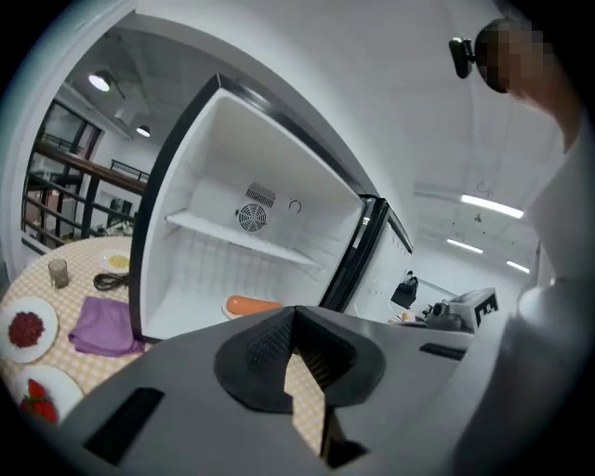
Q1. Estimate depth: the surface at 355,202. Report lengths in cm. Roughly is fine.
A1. 34 cm

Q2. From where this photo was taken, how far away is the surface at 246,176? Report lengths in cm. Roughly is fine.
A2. 35 cm

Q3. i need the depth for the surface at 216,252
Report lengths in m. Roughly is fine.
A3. 0.36 m

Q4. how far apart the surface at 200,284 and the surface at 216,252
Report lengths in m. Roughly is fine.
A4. 0.11 m

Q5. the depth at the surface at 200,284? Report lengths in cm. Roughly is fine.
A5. 35 cm

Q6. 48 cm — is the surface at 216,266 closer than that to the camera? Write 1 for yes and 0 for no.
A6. 1

